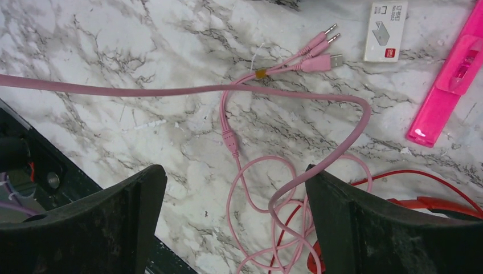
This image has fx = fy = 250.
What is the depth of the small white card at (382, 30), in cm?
22.8
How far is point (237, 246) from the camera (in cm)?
34.3
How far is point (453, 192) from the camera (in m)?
0.248
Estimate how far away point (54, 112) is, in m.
0.424
